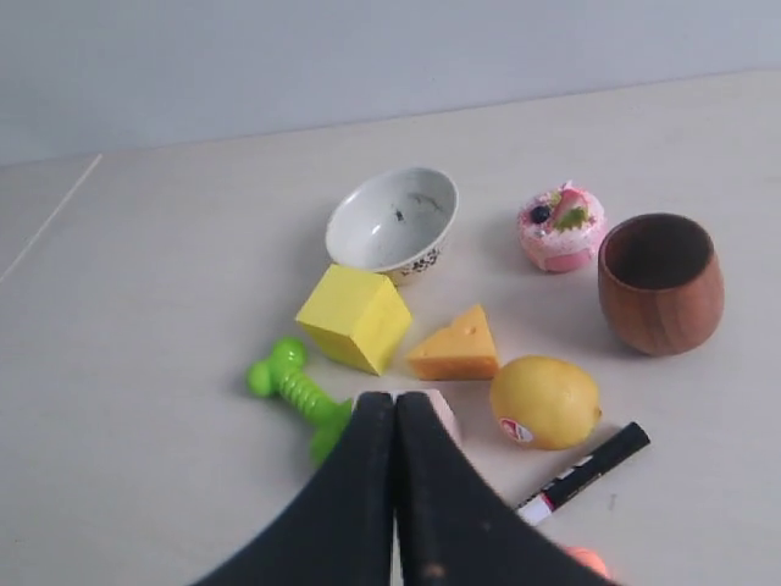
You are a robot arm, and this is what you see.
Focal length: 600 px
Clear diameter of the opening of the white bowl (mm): 120
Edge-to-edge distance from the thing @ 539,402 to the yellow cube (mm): 113
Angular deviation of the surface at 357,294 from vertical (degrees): 90
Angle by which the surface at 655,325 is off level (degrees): 85
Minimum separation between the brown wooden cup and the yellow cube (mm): 159
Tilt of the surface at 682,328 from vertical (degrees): 4
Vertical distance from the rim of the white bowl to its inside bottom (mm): 42
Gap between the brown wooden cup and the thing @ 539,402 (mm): 39
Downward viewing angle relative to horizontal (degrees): 46
